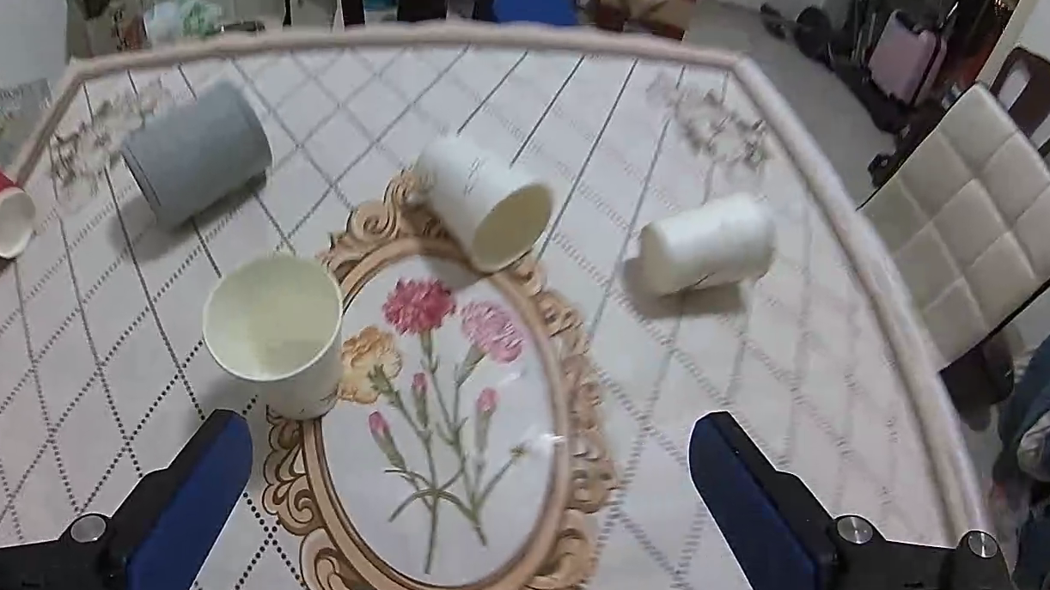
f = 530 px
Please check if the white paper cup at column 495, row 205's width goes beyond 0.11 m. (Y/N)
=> N
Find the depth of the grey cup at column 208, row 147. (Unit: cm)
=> approximately 34.5 cm
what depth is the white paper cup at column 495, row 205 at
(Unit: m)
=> approximately 0.332 m
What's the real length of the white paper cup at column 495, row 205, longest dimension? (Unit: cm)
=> approximately 10.2 cm
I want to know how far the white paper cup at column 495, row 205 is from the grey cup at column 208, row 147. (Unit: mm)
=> approximately 211 mm
